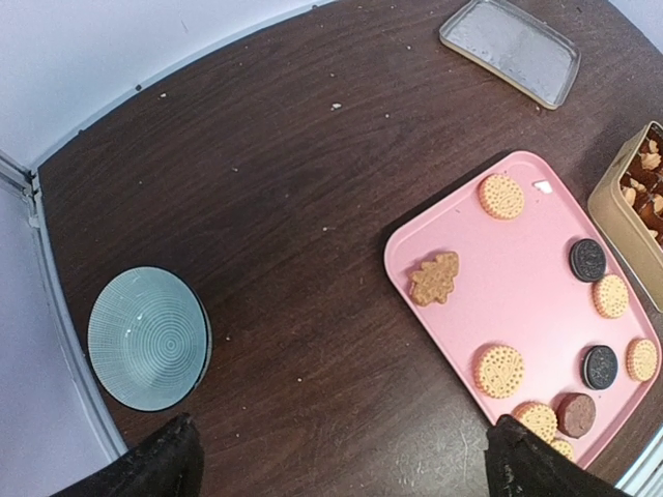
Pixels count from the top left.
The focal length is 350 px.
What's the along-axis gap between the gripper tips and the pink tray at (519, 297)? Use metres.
0.195 m

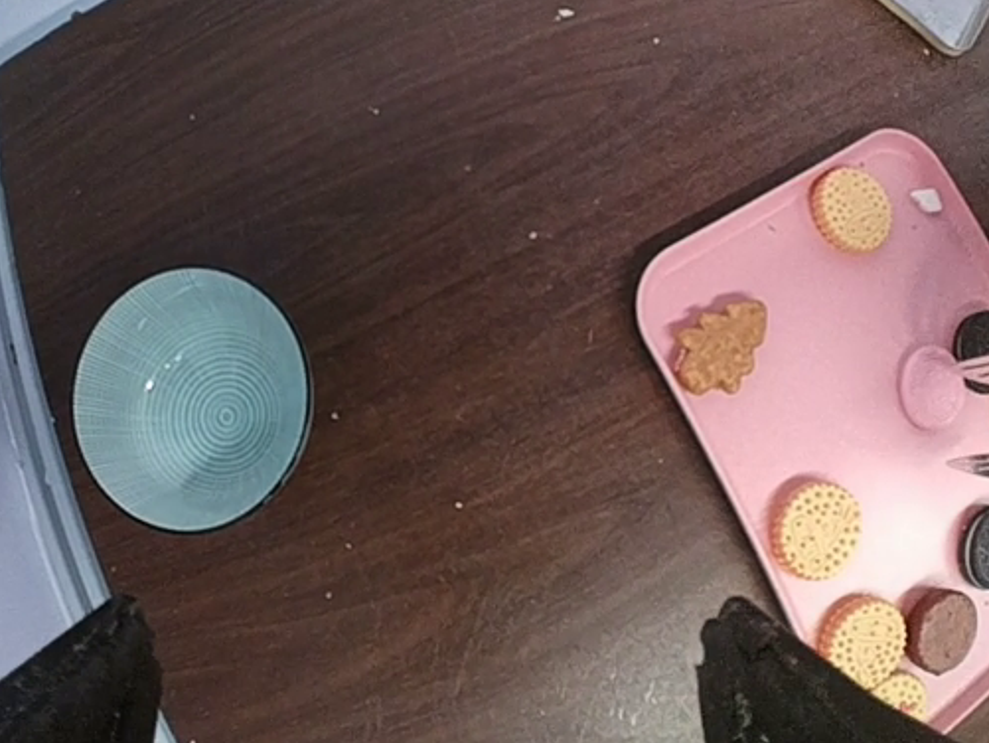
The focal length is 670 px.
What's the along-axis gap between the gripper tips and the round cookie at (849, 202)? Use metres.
0.234 m

